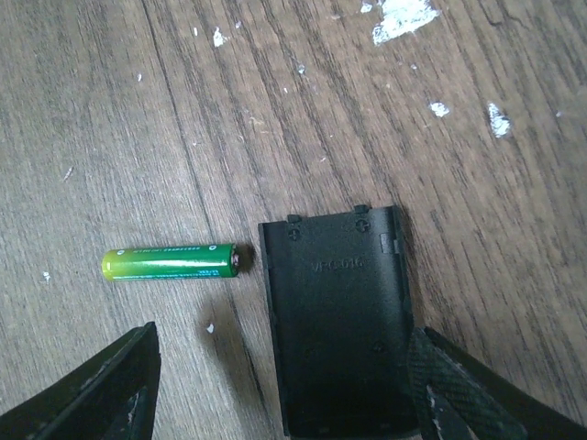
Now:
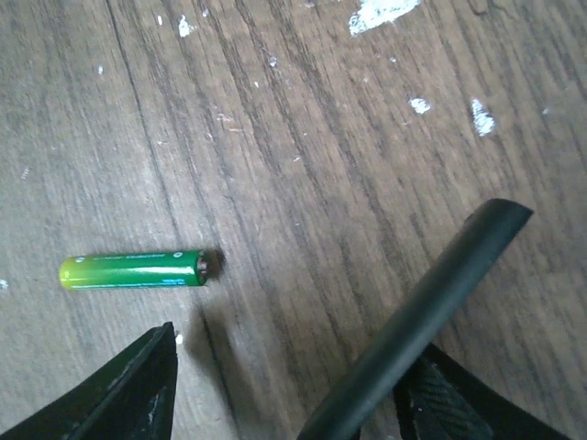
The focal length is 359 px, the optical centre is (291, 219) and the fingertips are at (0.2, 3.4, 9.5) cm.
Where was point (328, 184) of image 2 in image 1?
[353, 183]
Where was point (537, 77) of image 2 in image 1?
[550, 82]
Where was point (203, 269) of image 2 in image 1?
[235, 261]
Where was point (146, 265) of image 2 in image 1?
[182, 257]
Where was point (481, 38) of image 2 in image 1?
[497, 46]
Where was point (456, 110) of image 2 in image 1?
[473, 113]
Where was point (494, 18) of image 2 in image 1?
[509, 28]
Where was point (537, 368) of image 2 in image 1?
[553, 357]
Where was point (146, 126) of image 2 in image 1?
[181, 128]
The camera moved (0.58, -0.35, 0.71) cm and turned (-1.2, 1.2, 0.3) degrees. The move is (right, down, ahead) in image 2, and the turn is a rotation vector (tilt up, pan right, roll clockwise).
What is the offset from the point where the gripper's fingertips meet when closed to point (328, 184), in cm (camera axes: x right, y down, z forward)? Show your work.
Match in image 1: (353, 183)
Lens distortion: small
With the camera's turn undone = (353, 183) rotated by (1.2, -1.2, -0.3) degrees = (345, 175)
Disparity in x = 345 − 328 = 17 px
Pixels from centre = 345 − 291 = 54 px
Depth = (focal length × move right − pixels from centre × move ahead) ÷ disparity = (359 × 0.58 − 54 × 0.71) ÷ 17 = (208.22 − 38.34) ÷ 17 = 169.88 ÷ 17 = 10.0 cm
Right of the camera = (x − centre x) × depth ÷ focal length = (328 − 291) × 10.0 ÷ 359 = 1.0 cm
Down from the camera = (y − centre y) × depth ÷ focal length = (184 − 219) × 10.0 ÷ 359 = -1.0 cm
From the fingertips = (right, down, depth) − fingertips = (1.0, -1.0, 10.0) − (0.2, 3.4, 9.5) = (0.8, -4.4, 0.5) cm
Would closing now pinch that exact spot? no
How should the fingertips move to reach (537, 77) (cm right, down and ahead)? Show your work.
Match in image 1: (550, 82)
Lens distortion: small
With the camera's turn undone = (550, 82) rotated by (1.2, -1.2, -0.3) degrees = (540, 74)
Disparity in x = 540 − 537 = 3 px, too small to triangulate
Depth by eye ≈ 9.3 cm
Right of the camera = (x − centre x) × depth ÷ focal length = (537 − 291) × 9.3 ÷ 359 = 6.4 cm
Down from the camera = (y − centre y) × depth ÷ focal length = (77 − 219) × 9.3 ÷ 359 = -3.7 cm
From the fingertips = (right, down, depth) − fingertips = (6.4, -3.7, 9.3) − (0.2, 3.4, 9.5) = (6.2, -7.1, -0.2) cm
Would closing now pinch that exact spot? no
